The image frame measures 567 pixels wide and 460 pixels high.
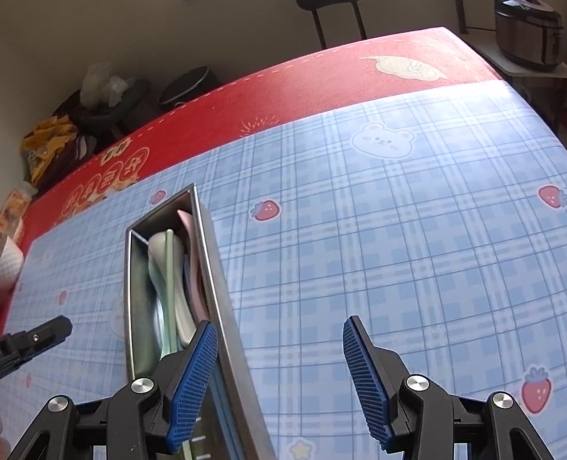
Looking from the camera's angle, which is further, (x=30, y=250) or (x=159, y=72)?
(x=159, y=72)

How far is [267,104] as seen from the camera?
0.405m

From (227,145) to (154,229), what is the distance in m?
0.149

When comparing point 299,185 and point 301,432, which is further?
point 299,185

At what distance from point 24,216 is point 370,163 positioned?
1.056m

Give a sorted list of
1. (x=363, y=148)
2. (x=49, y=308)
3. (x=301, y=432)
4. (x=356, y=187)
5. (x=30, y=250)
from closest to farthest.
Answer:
(x=301, y=432), (x=356, y=187), (x=363, y=148), (x=49, y=308), (x=30, y=250)

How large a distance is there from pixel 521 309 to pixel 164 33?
1.357 metres

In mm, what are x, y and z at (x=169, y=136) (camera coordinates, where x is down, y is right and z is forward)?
(-168, -198, 481)

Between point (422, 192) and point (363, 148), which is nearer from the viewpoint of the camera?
point (422, 192)

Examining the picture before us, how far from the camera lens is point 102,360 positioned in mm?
263

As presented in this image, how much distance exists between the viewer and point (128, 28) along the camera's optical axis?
3.025ft

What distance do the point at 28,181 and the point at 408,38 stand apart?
1.334m

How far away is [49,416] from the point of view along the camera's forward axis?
4.9 cm

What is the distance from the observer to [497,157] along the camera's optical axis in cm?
21.8

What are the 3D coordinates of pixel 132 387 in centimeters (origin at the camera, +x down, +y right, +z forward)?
(4.4, -4.3, 6.9)

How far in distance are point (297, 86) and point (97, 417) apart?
0.441 m

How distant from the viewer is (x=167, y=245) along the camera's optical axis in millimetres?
266

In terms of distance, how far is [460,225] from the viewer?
7.97 inches

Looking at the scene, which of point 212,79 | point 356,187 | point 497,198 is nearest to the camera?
point 497,198

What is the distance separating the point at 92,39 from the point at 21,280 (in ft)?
3.564

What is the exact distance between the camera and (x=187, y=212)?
0.985 feet

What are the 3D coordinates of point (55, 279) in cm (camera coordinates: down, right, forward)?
(7.6, -39.2, 40.2)

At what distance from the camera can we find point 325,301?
213 millimetres
